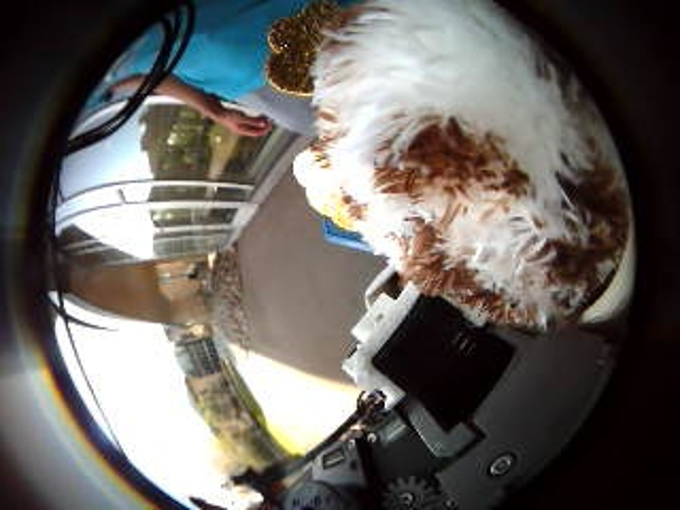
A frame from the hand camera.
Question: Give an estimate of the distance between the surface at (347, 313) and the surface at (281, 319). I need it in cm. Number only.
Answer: 146.5

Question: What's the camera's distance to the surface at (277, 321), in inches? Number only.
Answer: 98.5

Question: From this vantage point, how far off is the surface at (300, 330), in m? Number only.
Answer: 2.021

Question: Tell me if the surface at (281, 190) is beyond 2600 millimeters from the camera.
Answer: no

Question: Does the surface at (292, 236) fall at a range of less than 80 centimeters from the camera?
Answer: no

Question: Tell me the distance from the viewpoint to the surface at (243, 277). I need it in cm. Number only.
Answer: 362.2

